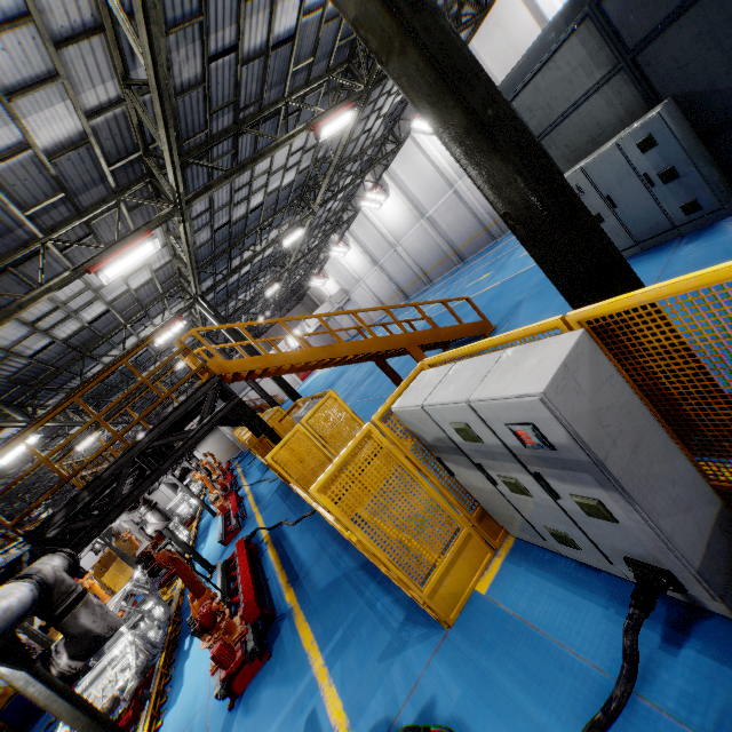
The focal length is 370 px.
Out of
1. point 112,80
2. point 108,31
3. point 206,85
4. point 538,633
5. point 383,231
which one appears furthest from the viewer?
point 383,231

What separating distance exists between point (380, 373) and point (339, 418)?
925 centimetres

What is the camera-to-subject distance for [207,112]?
29.6 ft

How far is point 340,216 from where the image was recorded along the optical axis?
3084cm

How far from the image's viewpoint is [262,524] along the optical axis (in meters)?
12.2

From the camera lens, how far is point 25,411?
14258mm

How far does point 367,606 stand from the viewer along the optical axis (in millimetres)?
5312

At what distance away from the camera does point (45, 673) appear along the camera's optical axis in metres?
4.38

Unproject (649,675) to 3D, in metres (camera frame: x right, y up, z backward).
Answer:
(2.02, -2.20, -2.61)

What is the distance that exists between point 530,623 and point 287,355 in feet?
21.2

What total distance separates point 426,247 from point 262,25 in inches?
773

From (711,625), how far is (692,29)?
8.00 m

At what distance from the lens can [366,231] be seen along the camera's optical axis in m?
29.9

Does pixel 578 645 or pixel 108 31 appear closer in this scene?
pixel 578 645

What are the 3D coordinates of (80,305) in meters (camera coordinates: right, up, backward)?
(-9.25, 1.95, -11.86)

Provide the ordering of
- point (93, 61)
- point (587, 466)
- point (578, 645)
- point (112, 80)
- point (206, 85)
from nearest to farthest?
point (587, 466), point (578, 645), point (93, 61), point (112, 80), point (206, 85)

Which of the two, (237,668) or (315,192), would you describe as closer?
(237,668)

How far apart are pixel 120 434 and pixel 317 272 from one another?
36.0 metres

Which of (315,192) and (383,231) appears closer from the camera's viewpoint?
(315,192)

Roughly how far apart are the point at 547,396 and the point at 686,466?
52.1 inches

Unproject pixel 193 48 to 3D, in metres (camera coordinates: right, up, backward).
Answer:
(-3.48, 6.41, -7.39)

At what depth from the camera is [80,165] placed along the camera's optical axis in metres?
7.59

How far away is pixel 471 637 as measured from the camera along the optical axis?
379 centimetres
